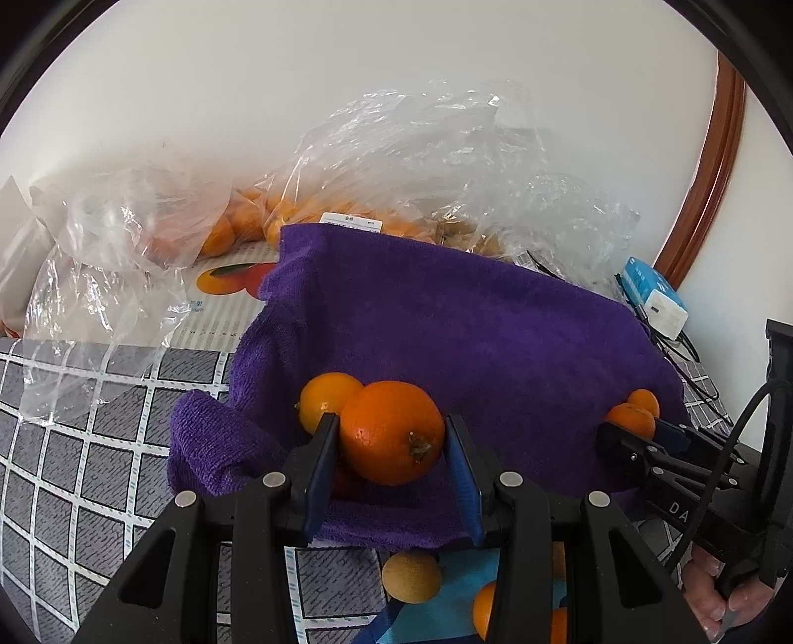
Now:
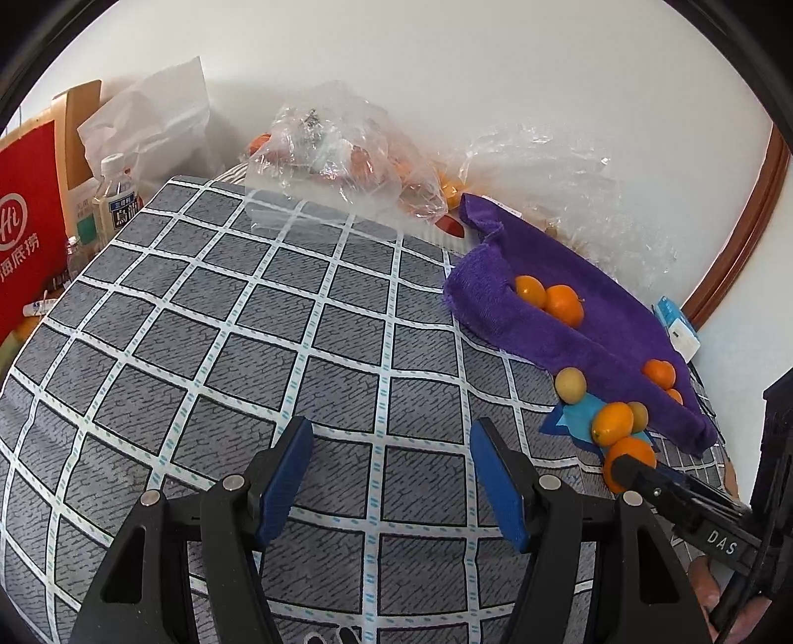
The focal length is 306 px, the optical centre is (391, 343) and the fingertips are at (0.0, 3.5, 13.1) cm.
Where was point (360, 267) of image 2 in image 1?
[108, 439]
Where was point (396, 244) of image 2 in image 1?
[150, 378]
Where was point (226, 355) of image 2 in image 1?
out of view
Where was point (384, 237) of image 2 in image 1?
[139, 371]
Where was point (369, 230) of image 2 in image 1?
[124, 367]
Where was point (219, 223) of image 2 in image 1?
[18, 405]
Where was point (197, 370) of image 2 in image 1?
out of view
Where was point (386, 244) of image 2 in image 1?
[139, 383]
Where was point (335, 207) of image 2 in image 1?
[97, 342]
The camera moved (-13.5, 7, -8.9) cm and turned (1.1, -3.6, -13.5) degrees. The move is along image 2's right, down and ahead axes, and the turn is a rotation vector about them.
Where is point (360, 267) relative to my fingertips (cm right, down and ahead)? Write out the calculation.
Match in image 1: (108, 439)
Lens distortion: too large to triangulate
Depth ~ 20.4 cm
Right of the camera = (x - centre x) * depth / focal length = (360 - 391) * 20.4 / 306 = -2.1 cm
Down from the camera = (y - centre y) * depth / focal length = (267 - 343) * 20.4 / 306 = -5.1 cm
Offset = (right, down, depth) - fingertips = (-2.1, -5.1, 20.4) - (0.0, 3.5, 13.1) = (-2.1, -8.6, 7.3) cm
Is that point where the fingertips would close? no
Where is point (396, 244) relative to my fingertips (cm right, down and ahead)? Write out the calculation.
Match in image 1: (150, 378)
Lens distortion: too large to triangulate
Depth ~ 23.3 cm
Right of the camera ~ 0.4 cm
Down from the camera ~ -7.9 cm
Offset = (right, down, depth) - fingertips = (0.4, -7.9, 23.3) - (0.0, 3.5, 13.1) = (0.4, -11.4, 10.2) cm
Is that point where the fingertips would close? no
